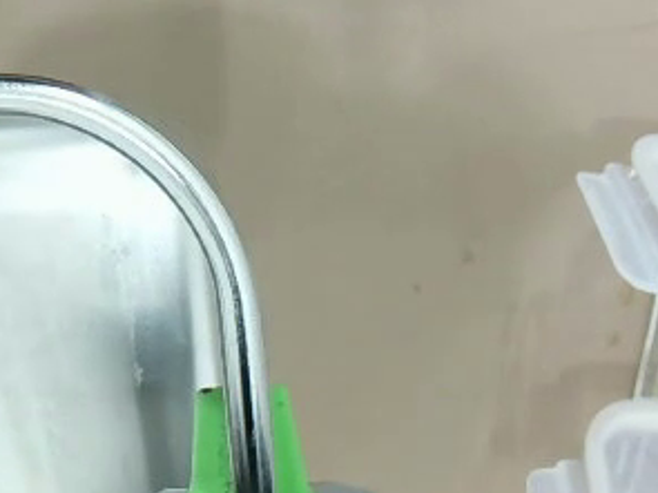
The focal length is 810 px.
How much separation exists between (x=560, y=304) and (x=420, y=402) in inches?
3.12

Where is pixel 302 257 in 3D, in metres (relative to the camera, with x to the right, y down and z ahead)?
(-0.012, 0.005, 0.357)

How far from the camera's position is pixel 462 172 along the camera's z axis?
0.349 meters

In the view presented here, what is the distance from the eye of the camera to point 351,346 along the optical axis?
0.367 metres

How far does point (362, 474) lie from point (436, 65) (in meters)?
0.193

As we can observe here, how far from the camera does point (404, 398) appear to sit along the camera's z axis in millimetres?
372

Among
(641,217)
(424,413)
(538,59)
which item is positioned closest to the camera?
(641,217)

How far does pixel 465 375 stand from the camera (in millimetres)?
370

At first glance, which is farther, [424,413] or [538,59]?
[424,413]

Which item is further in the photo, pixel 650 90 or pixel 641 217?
pixel 650 90

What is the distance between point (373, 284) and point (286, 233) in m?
0.045

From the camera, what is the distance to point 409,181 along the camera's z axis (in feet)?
1.148

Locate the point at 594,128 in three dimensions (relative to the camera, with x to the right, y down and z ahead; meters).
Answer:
(0.118, -0.052, 0.346)

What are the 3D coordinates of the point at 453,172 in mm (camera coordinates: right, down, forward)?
(54, -32, 349)

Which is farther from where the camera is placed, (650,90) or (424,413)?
(424,413)

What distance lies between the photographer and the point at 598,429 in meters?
0.333

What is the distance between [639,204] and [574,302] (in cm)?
10.7

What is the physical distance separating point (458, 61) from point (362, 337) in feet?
0.424

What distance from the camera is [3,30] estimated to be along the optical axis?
33.2cm

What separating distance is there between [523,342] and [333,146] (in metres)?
0.125

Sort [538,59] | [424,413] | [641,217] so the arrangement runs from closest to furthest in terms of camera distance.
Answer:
[641,217] < [538,59] < [424,413]

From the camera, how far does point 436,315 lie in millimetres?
364

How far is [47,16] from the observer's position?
33.1cm
